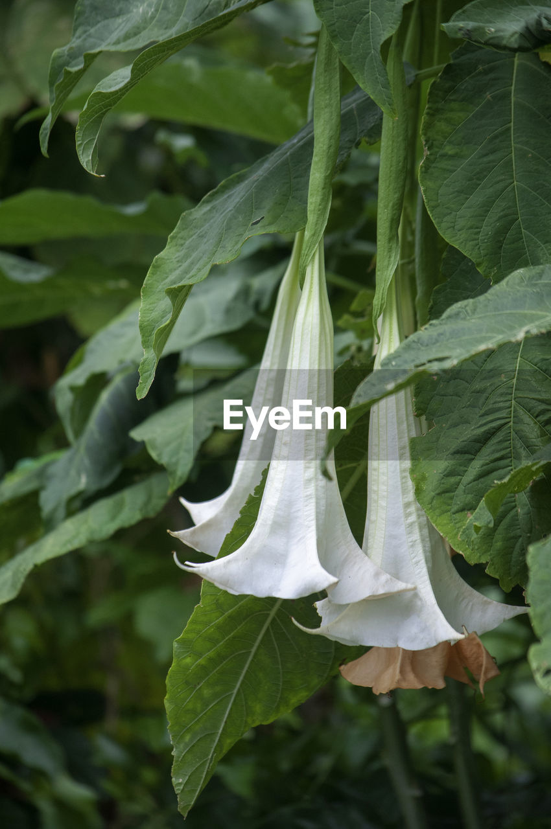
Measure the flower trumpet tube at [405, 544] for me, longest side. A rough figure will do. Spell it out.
Eighteen centimetres.
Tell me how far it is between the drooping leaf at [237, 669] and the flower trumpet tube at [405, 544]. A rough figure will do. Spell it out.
Thirteen centimetres.
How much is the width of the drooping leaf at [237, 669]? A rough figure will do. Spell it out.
Seven centimetres.
